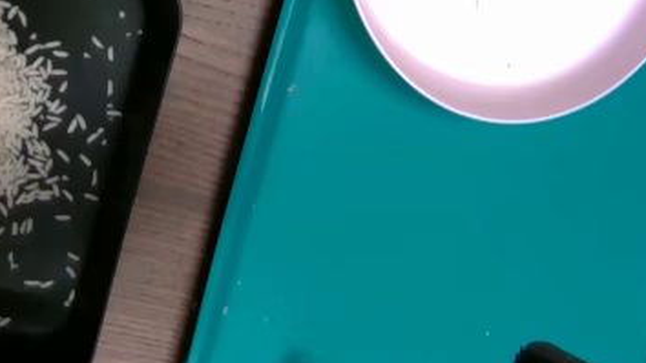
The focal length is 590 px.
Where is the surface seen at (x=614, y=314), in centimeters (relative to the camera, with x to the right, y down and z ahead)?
(16.8, 7.8, 38.1)

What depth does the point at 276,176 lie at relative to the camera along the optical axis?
0.282 m

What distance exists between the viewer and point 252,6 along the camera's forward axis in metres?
0.260

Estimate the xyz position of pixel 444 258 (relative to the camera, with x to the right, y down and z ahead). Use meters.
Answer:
(0.062, 0.040, 0.328)

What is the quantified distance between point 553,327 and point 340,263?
5.64 inches

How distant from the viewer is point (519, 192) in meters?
0.333

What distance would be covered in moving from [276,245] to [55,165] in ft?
0.363

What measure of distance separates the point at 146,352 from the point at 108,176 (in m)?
0.094

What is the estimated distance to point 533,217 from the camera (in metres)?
0.341

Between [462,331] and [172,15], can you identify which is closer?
[172,15]

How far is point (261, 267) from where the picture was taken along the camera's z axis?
29.2cm

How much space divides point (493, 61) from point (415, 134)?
5.2 cm

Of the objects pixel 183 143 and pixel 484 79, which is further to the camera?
pixel 484 79

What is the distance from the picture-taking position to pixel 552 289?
1.178ft

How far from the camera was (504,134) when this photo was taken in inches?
12.62

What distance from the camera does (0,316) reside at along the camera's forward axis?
9.97 inches

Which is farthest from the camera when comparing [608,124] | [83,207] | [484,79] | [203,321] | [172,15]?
[608,124]

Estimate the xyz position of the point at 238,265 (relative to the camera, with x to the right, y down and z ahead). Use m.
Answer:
(-0.042, 0.041, 0.287)

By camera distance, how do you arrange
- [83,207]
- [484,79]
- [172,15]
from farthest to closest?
[484,79] > [83,207] > [172,15]

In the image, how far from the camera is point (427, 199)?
0.315 metres

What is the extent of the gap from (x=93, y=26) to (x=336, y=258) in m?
0.161

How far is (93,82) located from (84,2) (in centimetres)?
3.4

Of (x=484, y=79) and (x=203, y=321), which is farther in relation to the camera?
(x=484, y=79)
